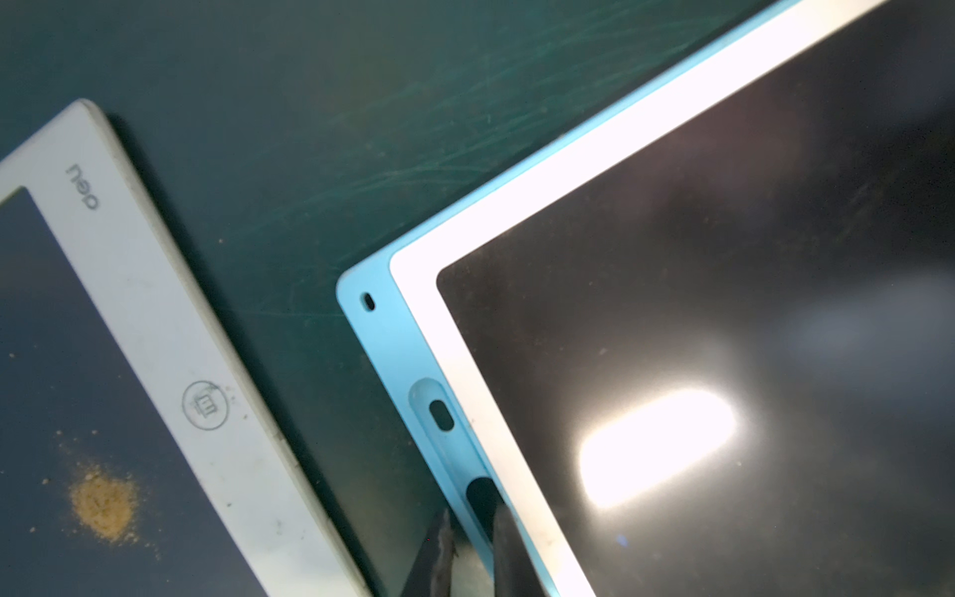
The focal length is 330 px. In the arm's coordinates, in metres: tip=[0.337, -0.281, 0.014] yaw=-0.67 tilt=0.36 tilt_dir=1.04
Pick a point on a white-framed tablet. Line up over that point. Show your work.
White-framed tablet: pixel (150, 312)
Going straight down, the gripper lands at: (472, 513)
Gap right in the image ≈ -0.088 m
Gap up in the image ≈ 0.054 m
Image right, in the arm's axes = (cos(yaw), sin(yaw)) = (cos(-0.67), sin(-0.67)) = (0.784, -0.621)
Image up, in the arm's axes = (-sin(yaw), cos(yaw)) = (0.621, 0.784)
Move = gap right * image right + gap up * image up = -0.088 * (0.784, -0.621) + 0.054 * (0.621, 0.784) = (-0.035, 0.097) m
New position = tip + move = (0.337, -0.281) + (-0.035, 0.097) = (0.302, -0.184) m
Distance to move = sqrt((-0.035)^2 + 0.097^2) = 0.103 m
Lined up already (within 0.02 m)? 0.103 >= 0.02, so no
